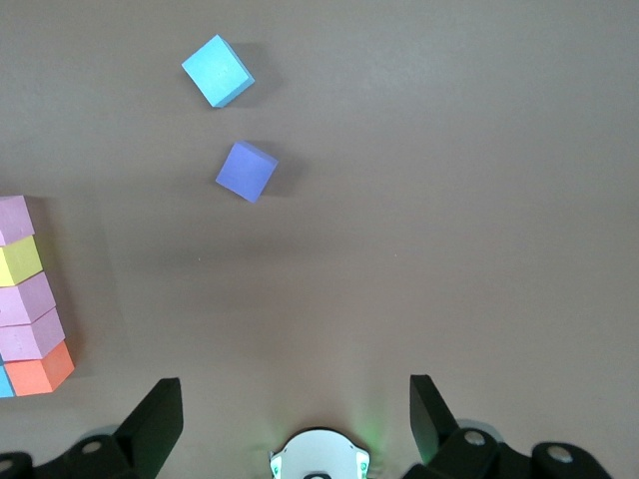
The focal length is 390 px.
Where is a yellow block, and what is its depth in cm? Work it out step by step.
Location: (21, 263)
Edge pixels: (11, 243), (22, 280)
Size in the image = √((22 − 11)² + (280 − 243)²) = 39 px
Actual size ≈ 5.8 cm
Distance from the camera = focal length × actual size ÷ size in the image = 390 × 5.8 ÷ 39 = 58.0 cm
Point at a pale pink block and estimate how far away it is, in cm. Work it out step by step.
Location: (16, 227)
Edge pixels: (17, 196), (17, 239)
Size in the image = 239 − 196 = 43 px
Actual size ≈ 6.5 cm
Distance from the camera = focal length × actual size ÷ size in the image = 390 × 6.5 ÷ 43 = 59.0 cm
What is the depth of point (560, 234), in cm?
60.3
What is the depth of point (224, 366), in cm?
67.8
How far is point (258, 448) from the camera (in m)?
0.737
